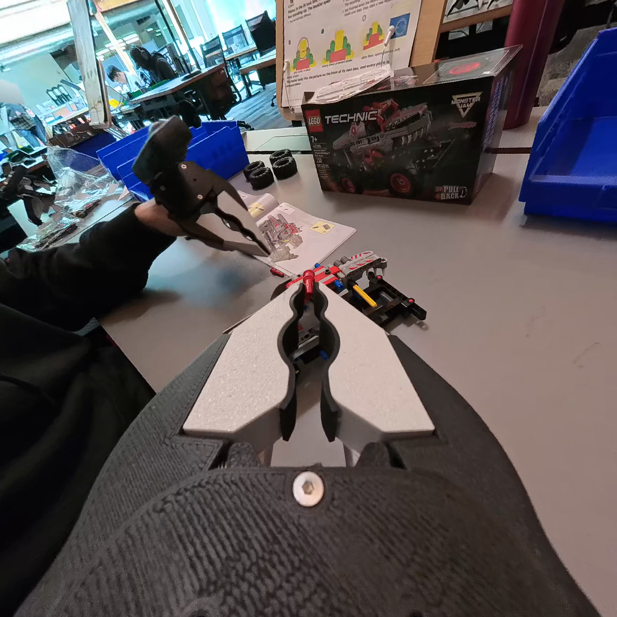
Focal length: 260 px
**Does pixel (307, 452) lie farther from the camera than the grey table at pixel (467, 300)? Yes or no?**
no

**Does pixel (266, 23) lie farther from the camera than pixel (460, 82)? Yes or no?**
yes

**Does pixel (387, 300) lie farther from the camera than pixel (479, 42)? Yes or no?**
no

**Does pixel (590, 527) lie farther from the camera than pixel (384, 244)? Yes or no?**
no

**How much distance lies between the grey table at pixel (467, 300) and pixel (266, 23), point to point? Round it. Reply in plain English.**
Close to 500 centimeters.

